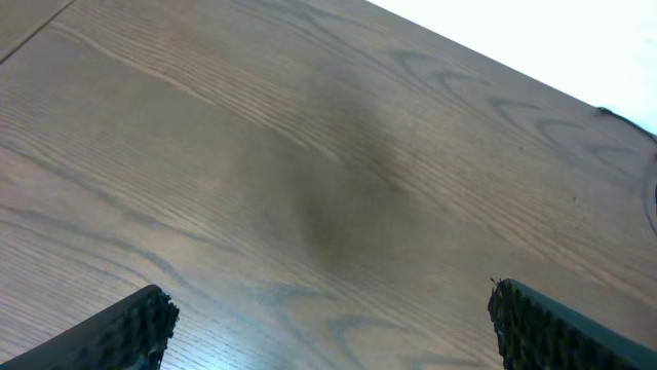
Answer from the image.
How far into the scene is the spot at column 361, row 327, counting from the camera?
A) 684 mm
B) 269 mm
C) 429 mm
C
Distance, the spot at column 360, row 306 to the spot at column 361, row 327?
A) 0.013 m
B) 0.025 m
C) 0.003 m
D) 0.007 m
B
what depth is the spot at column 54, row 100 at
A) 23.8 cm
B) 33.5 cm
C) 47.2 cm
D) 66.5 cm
C
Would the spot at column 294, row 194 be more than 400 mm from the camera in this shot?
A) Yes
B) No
A
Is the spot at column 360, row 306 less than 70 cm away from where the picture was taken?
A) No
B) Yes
B
